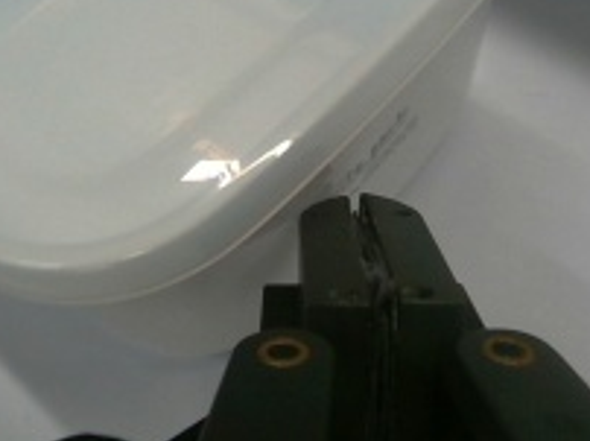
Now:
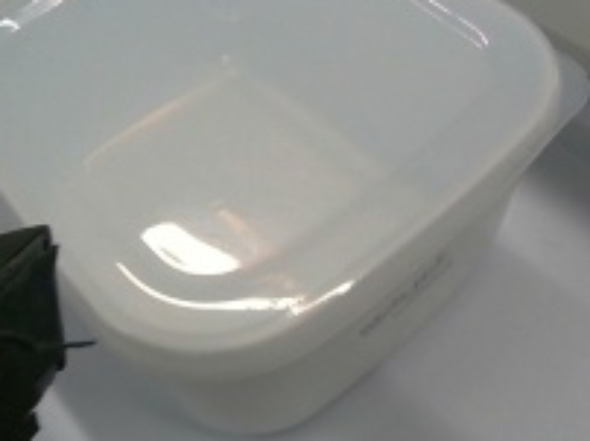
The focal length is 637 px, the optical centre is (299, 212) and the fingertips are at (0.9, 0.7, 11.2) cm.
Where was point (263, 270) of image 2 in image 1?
[176, 147]
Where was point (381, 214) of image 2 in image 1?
[307, 67]
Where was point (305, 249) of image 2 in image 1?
[222, 118]
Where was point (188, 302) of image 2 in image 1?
[92, 204]
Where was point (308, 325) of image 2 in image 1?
[242, 199]
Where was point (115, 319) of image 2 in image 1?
out of view
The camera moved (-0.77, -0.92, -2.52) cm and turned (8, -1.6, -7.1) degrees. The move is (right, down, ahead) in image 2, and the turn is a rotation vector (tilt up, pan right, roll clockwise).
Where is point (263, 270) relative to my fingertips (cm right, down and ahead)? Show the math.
In image 1: (176, 147)
Lens distortion: small
With the camera's turn undone = (176, 147) rotated by (-8, 1.6, 7.1) degrees = (198, 223)
Parallax in x = 198 − 263 = -65 px
Pixels from centre = 198 − 299 = -101 px
Depth = (focal length × move right − pixels from centre × move ahead) / parallax = (637 × (-0.77) − (-101) × (-2.52)) / (-65) = (-490.49 − 254.52) / (-65) = -745.01 / (-65) = 11.5 cm
Right of the camera = (x − centre x) × depth / focal length = (263 − 299) × 11.5 / 637 = -0.6 cm
Down from the camera = (y − centre y) × depth / focal length = (270 − 212) × 11.5 / 637 = 1.0 cm
From the fingertips = (right, down, depth) − fingertips = (-0.6, 1.0, 11.5) − (0.9, 0.7, 11.2) = (-1.5, 0.3, 0.3) cm
Between the fingers? yes
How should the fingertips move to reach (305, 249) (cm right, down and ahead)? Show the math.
In image 1: (222, 118)
Lens distortion: small
With the camera's turn undone = (222, 118) rotated by (-8, 1.6, 7.1) degrees = (247, 200)
Parallax in x = 247 − 305 = -58 px
Pixels from centre = 247 − 299 = -52 px
Depth = (focal length × move right − pixels from centre × move ahead) / parallax = (637 × (-0.77) − (-52) × (-2.52)) / (-58) = (-490.49 − 131.04) / (-58) = -621.53 / (-58) = 10.7 cm
Right of the camera = (x − centre x) × depth / focal length = (305 − 299) × 10.7 / 637 = 0.1 cm
Down from the camera = (y − centre y) × depth / focal length = (249 − 212) × 10.7 / 637 = 0.6 cm
From the fingertips = (right, down, depth) − fingertips = (0.1, 0.6, 10.7) − (0.9, 0.7, 11.2) = (-0.8, -0.1, -0.5) cm
Between the fingers? yes
